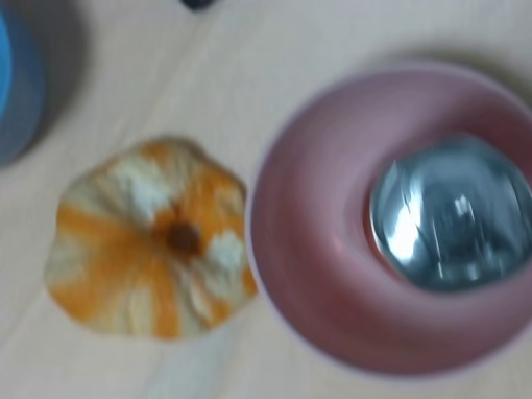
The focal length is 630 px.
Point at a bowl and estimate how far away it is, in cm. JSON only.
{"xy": [323, 274], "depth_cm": 34.1}
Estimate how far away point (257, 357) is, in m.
0.36
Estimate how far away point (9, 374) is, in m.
0.36
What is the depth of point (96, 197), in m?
0.31
